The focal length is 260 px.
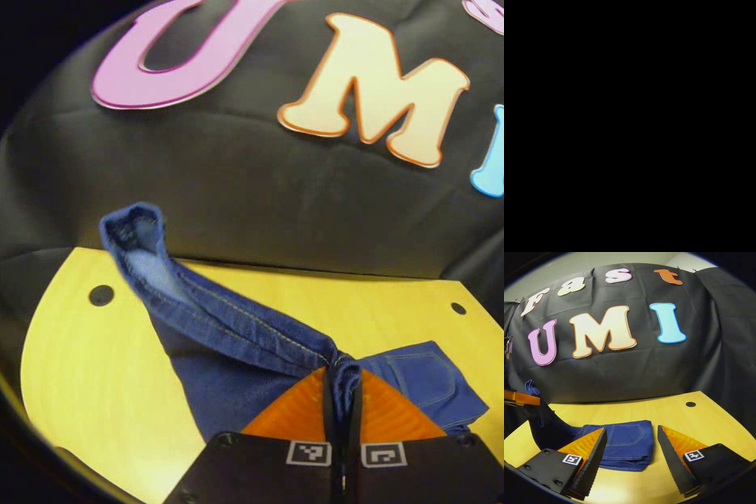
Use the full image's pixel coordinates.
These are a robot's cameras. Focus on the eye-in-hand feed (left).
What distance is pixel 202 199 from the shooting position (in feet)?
1.467

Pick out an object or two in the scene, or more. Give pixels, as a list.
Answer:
- wooden table (75, 376)

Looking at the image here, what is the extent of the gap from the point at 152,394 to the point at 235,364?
22.5 cm

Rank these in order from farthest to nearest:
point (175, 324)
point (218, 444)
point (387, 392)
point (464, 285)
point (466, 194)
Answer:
point (464, 285) > point (466, 194) > point (175, 324) > point (387, 392) > point (218, 444)

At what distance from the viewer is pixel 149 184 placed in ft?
1.373

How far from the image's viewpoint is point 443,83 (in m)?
0.283

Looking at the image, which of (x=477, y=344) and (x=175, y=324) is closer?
(x=175, y=324)

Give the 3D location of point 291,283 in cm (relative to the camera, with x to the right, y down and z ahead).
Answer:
(8.1, 7.4, 52.8)

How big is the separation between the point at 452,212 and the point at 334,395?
613 millimetres

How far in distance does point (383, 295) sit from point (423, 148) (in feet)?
1.264

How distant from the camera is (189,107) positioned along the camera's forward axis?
1.100ft

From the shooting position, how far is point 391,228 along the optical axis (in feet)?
1.660

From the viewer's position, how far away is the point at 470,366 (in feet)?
1.102

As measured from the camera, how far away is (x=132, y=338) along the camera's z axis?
14.51 inches

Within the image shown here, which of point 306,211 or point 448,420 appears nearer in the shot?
point 448,420

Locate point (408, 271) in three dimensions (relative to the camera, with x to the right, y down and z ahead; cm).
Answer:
(42.0, 5.8, 60.3)

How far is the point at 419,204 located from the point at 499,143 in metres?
0.306

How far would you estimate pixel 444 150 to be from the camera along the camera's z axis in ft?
1.255
